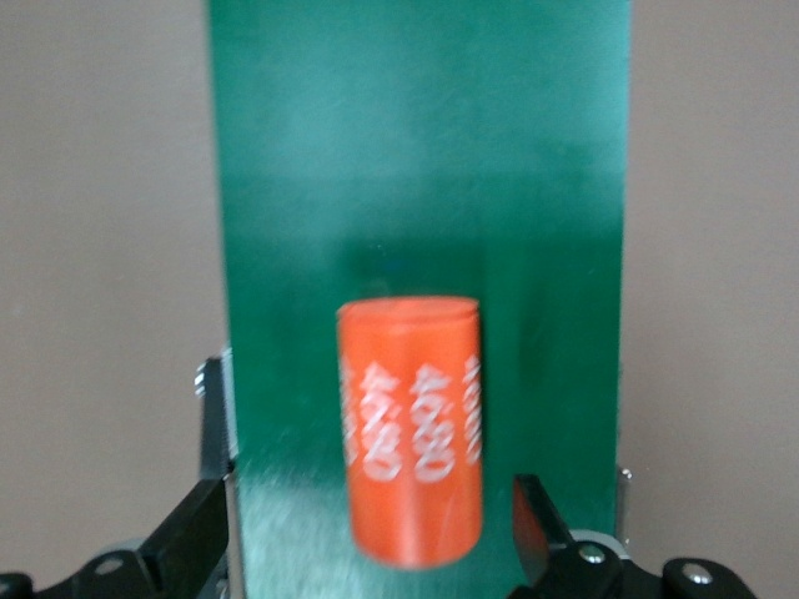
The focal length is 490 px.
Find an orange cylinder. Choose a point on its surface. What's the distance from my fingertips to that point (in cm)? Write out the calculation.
Where the fingertips would meet: pixel (373, 487), depth ≈ 16.4 cm
Orange cylinder: pixel (408, 350), depth ≈ 14.7 cm
Forward = object depth − fingertip depth = 14.7 − 16.4 = -1.7 cm
Right of the fingertips ≈ 1.2 cm
Down from the fingertips ≈ -4.9 cm
Distance = √(forward² + right² + down²) = √((-1.7)² + 1.2² + (-4.9)²) = 5.3 cm
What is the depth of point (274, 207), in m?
0.177
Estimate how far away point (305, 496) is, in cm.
19.1
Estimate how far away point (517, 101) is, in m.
0.169
